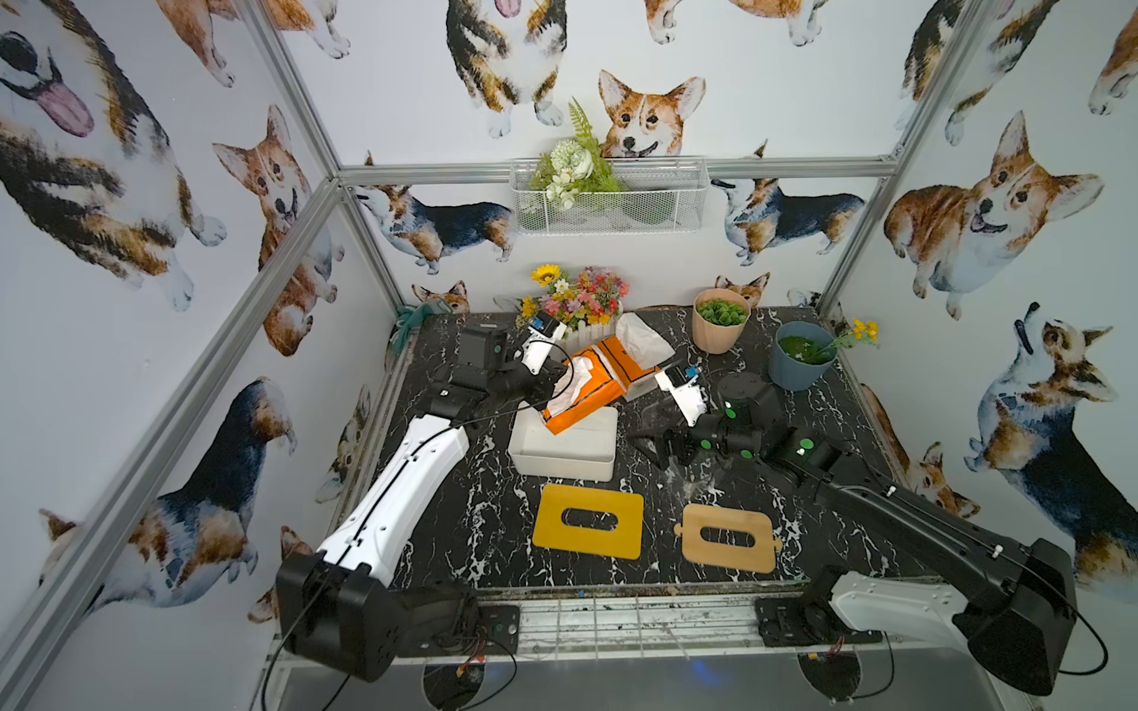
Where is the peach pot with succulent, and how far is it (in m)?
(719, 317), 1.039 m
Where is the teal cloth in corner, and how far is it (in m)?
(408, 316), 1.208 m
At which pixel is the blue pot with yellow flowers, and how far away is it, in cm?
(799, 355), 104.9 cm
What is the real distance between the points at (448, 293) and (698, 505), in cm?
84.3
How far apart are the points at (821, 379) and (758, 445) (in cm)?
64.4
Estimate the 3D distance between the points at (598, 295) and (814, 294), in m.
0.646
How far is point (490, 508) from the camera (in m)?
0.896
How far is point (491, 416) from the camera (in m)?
0.594
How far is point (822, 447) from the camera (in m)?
0.547
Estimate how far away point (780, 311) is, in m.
1.251
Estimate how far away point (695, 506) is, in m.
0.886
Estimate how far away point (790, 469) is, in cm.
53.6
